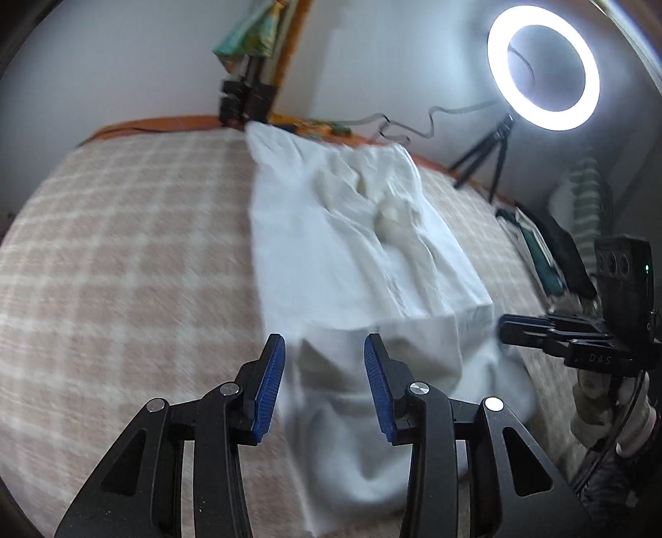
the surface at x=164, y=119 camera depth = 29cm
est. distance the surface at x=269, y=117 to the surface at x=340, y=308 = 30cm
depth reading for the surface at x=269, y=117 = 31cm
the surface at x=423, y=181 distance to camera = 37cm
nearest to cam (the surface at x=255, y=310|the surface at x=457, y=231) = The surface at x=255, y=310
camera-to-surface at x=340, y=308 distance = 16cm
measured depth of the surface at x=381, y=380 = 8cm
distance between the surface at x=255, y=310 and the surface at x=381, y=380 = 9cm
